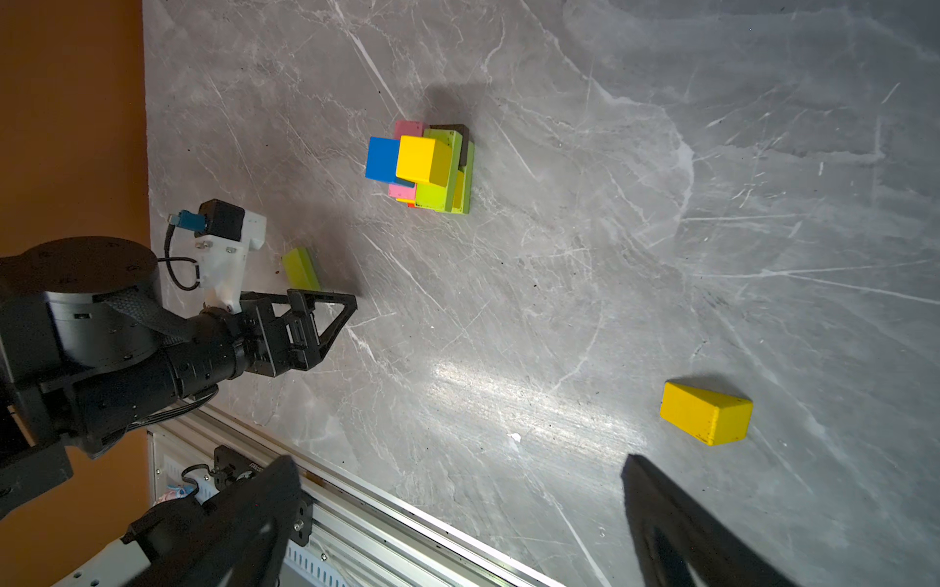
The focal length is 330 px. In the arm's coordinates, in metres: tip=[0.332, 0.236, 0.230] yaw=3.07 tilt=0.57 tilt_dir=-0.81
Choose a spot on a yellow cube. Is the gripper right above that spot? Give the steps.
Yellow cube: pixel (422, 161)
Going straight down, the gripper lands at: (560, 322)
Error right in the picture ≈ -0.092 m
Error up in the picture ≈ 0.120 m
Picture right, in the arm's axes = (cos(yaw), sin(yaw)) = (cos(3.07), sin(3.07)) = (-0.997, 0.072)
Picture up, in the arm's axes = (-sin(yaw), cos(yaw)) = (-0.072, -0.997)
Move = error right × picture right + error up × picture up = -0.092 × (-0.997, 0.072) + 0.120 × (-0.072, -0.997) = (0.083, -0.126) m
Goal = tip + move = (0.332, 0.236) + (0.083, -0.126) = (0.415, 0.110) m
Distance to move = √(0.083² + (-0.126)²) = 0.151 m
Lined up (within 0.02 m)? 0.151 ≥ 0.02, so no
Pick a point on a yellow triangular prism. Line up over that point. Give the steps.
Yellow triangular prism: pixel (706, 412)
Going straight down, the gripper lands at: (560, 322)
Error right in the picture ≈ 0.103 m
Error up in the picture ≈ -0.047 m
Picture right, in the arm's axes = (cos(yaw), sin(yaw)) = (cos(3.07), sin(3.07)) = (-0.997, 0.072)
Picture up, in the arm's axes = (-sin(yaw), cos(yaw)) = (-0.072, -0.997)
Move = error right × picture right + error up × picture up = 0.103 × (-0.997, 0.072) + (-0.047) × (-0.072, -0.997) = (-0.099, 0.054) m
Goal = tip + move = (0.332, 0.236) + (-0.099, 0.054) = (0.233, 0.290) m
Distance to move = √((-0.099)² + 0.054²) = 0.113 m
Lined up already (within 0.02 m)? 0.113 ≥ 0.02, so no
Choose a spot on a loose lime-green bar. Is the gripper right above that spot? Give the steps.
Loose lime-green bar: pixel (301, 267)
Going straight down, the gripper lands at: (560, 322)
Error right in the picture ≈ -0.294 m
Error up in the picture ≈ 0.039 m
Picture right, in the arm's axes = (cos(yaw), sin(yaw)) = (cos(3.07), sin(3.07)) = (-0.997, 0.072)
Picture up, in the arm's axes = (-sin(yaw), cos(yaw)) = (-0.072, -0.997)
Move = error right × picture right + error up × picture up = -0.294 × (-0.997, 0.072) + 0.039 × (-0.072, -0.997) = (0.290, -0.060) m
Goal = tip + move = (0.332, 0.236) + (0.290, -0.060) = (0.622, 0.176) m
Distance to move = √(0.290² + (-0.060)²) = 0.296 m
Lined up (within 0.02 m)? 0.296 ≥ 0.02, so no
